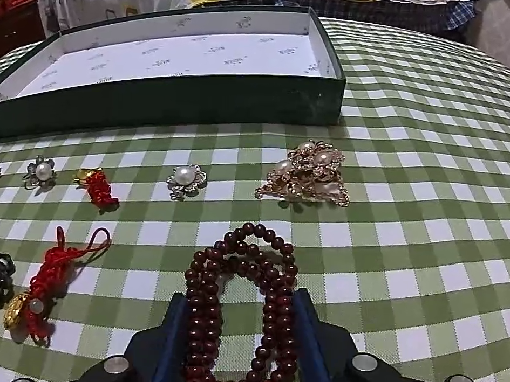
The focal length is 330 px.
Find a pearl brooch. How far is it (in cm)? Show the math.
Location: (187, 178)
Edge pixels: (168, 188), (202, 171)
Size in pixels = sqrt((202 - 168)^2 + (188 - 171)^2) = 38 px
True size ≈ 2.1 cm
Depth = focal length * true size / size in pixels = 330 * 2.1 / 38 = 18.2 cm
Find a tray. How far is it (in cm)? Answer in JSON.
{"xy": [223, 64], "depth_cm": 28.4}
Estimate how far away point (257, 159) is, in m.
0.191
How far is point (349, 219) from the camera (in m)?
0.159
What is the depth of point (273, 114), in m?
0.209
